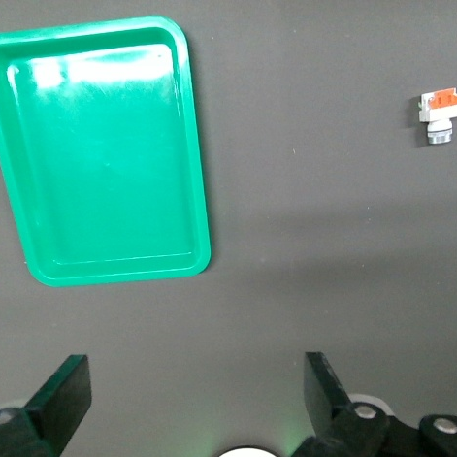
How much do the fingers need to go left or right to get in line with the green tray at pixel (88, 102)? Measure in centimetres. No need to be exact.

It's 17 centimetres left.

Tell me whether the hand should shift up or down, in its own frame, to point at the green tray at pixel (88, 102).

It's up.

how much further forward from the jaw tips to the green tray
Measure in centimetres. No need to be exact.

About 35 centimetres.

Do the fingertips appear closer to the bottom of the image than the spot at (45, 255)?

Yes.

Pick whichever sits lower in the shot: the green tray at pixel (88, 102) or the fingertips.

In the shot, the fingertips appear lower than the green tray at pixel (88, 102).

